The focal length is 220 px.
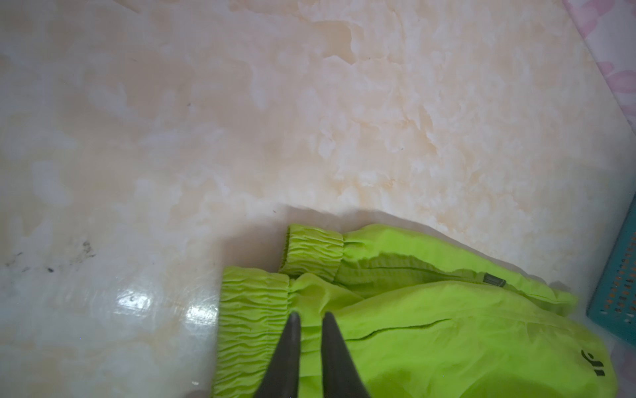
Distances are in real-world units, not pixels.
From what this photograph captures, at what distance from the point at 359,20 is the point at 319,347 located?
0.819 ft

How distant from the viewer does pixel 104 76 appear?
132 millimetres

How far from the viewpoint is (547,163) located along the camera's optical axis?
1.013 ft

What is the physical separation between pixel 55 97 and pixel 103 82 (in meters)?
0.025

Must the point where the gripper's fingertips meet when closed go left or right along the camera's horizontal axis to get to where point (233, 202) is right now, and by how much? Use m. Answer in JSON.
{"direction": "left", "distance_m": 0.057}

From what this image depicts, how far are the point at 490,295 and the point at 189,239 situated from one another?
1.076 feet

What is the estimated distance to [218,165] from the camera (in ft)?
0.527

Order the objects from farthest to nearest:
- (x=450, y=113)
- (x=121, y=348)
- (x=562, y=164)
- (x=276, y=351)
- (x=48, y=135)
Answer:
(x=562, y=164) > (x=450, y=113) > (x=121, y=348) > (x=48, y=135) > (x=276, y=351)

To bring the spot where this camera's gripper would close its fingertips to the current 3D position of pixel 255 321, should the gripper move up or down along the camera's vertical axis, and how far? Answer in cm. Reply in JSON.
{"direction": "down", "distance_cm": 3.1}

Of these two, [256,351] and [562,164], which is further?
[562,164]

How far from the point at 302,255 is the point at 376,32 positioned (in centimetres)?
18.8

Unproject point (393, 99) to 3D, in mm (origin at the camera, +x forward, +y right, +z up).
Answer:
(206, 77, 85)

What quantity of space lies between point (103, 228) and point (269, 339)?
12.9 centimetres

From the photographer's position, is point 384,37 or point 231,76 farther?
point 384,37

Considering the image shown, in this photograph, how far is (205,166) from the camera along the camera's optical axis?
15.8 centimetres

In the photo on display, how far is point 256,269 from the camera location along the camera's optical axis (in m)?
0.165

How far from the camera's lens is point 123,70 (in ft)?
0.442

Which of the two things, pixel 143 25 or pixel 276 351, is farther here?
pixel 143 25

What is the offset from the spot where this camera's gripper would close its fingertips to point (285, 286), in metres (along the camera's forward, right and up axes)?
(0.070, -0.018, -0.010)

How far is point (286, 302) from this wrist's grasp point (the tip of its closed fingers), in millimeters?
76

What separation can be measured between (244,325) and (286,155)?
12.1 centimetres

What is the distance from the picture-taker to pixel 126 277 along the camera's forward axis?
149 millimetres

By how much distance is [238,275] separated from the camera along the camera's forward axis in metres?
0.160

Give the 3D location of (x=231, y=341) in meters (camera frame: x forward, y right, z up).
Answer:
(0.156, -0.055, -0.093)

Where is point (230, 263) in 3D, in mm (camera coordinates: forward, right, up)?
(172, -62, -47)

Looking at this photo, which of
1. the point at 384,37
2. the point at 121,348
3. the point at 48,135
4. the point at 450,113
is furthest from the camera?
the point at 450,113

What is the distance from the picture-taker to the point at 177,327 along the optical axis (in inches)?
6.49
